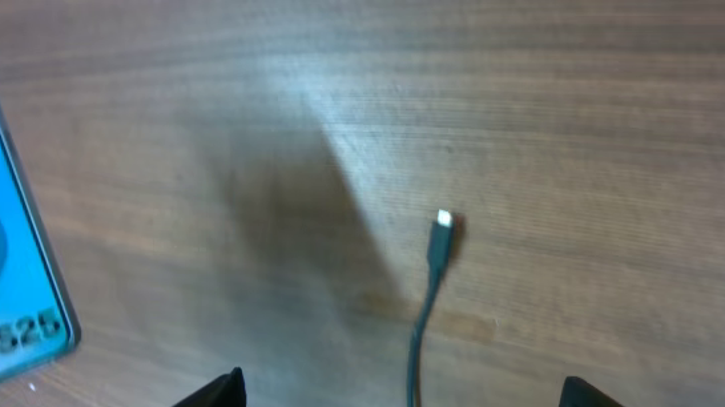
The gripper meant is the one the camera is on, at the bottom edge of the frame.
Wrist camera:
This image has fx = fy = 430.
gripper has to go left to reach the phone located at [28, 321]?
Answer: Yes.
